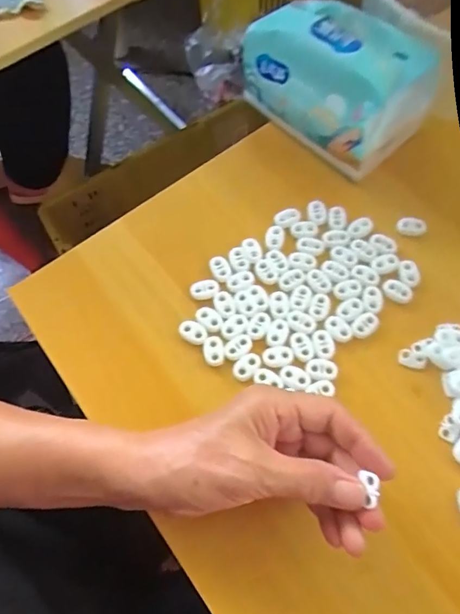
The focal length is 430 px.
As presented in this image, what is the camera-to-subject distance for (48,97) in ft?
2.113

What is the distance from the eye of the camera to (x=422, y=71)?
330mm

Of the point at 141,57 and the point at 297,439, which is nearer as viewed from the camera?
the point at 297,439

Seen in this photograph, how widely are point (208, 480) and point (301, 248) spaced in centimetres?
19.7

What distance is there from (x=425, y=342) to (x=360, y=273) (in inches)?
2.77

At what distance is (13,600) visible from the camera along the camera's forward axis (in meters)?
0.261

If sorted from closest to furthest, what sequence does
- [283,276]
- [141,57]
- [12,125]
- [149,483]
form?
1. [149,483]
2. [283,276]
3. [12,125]
4. [141,57]

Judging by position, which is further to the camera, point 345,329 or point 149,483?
point 345,329

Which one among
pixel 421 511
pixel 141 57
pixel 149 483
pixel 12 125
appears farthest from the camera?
pixel 141 57

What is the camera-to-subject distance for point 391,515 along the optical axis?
28.1 cm

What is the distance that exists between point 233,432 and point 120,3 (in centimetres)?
50.0

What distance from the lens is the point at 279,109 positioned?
382mm

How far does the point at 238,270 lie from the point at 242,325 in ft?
0.154

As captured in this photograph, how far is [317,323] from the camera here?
328 mm

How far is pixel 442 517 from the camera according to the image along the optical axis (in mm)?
277

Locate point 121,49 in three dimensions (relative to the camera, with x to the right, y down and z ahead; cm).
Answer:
(-29.2, -69.5, 117.3)

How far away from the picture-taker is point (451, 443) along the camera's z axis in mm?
295

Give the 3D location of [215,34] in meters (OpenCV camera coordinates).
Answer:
(-0.035, -0.651, 1.038)

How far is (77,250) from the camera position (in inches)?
14.42

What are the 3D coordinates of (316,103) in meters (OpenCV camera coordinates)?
(0.071, -0.168, 0.359)

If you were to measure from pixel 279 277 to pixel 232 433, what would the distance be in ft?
0.467

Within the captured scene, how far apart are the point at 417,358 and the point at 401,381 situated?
0.021m

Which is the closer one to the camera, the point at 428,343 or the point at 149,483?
the point at 149,483
